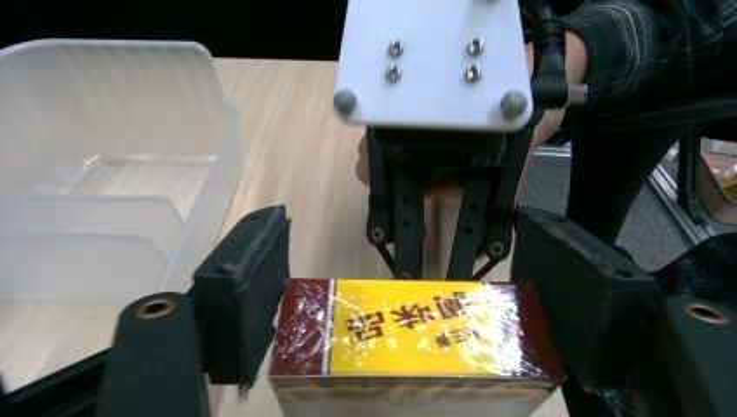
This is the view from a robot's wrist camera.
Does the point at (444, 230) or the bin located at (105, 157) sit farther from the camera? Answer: The bin located at (105, 157)
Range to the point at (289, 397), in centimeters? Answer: Roughly 7.1 centimeters
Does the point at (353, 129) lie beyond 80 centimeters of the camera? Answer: Nope
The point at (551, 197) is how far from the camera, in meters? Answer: Roughly 1.077 meters
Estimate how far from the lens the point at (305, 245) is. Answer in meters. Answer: Roughly 0.248 meters
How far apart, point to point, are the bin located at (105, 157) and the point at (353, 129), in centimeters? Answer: Roughly 20.3 centimeters
